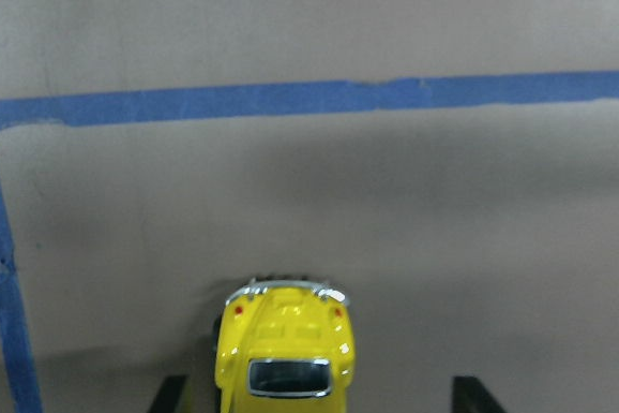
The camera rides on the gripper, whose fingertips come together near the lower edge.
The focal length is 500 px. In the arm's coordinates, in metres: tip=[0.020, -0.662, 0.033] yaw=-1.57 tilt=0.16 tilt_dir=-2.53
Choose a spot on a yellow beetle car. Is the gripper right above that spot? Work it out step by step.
Yellow beetle car: at (284, 364)
Going straight down, the gripper lands at: (316, 391)
Error right in the image: about -0.011 m
Error up in the image: about 0.010 m
Image right, in the arm's axes = (cos(yaw), sin(yaw)) = (cos(-1.57), sin(-1.57)) = (0.001, -1.000)
Image up, in the arm's axes = (-sin(yaw), cos(yaw)) = (1.000, 0.001)
Move = error right * image right + error up * image up = -0.011 * (0.001, -1.000) + 0.010 * (1.000, 0.001) = (0.010, 0.011) m
Goal = tip + move = (0.020, -0.662) + (0.010, 0.011) = (0.030, -0.651) m
Length of the move = sqrt(0.010^2 + 0.011^2) = 0.015 m
Lined up (within 0.02 m)? 0.015 < 0.02, so yes
